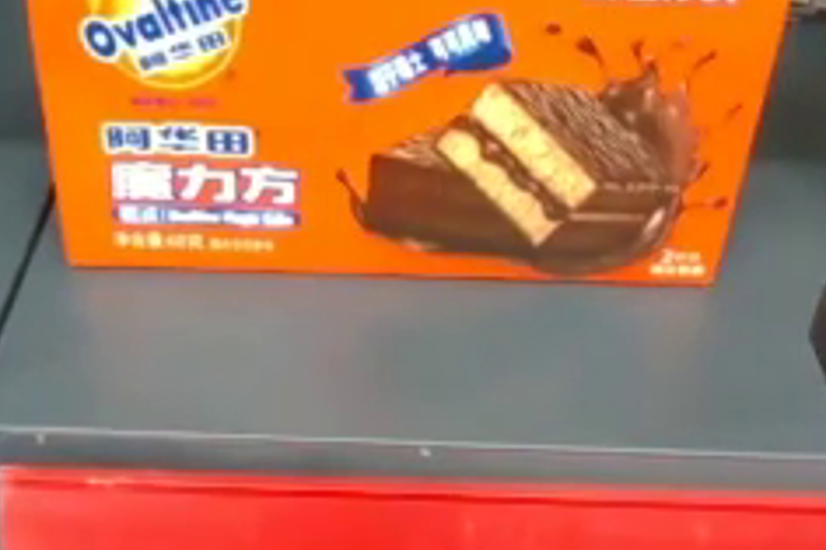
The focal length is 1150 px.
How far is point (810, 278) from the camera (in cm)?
30.6
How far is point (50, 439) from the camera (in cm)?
25.2
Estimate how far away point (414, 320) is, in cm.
28.3
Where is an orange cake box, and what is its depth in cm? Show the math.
Pixel: (404, 61)
Endpoints: (37, 59), (768, 71)
Size in pixels = sqrt((768 - 37)**2 + (71 - 59)**2) = 731 px
Physical size ~ 16.5 cm
Distance from the camera = focal length * physical size / size in pixels = 1150 * 16.5 / 731 = 26.0 cm
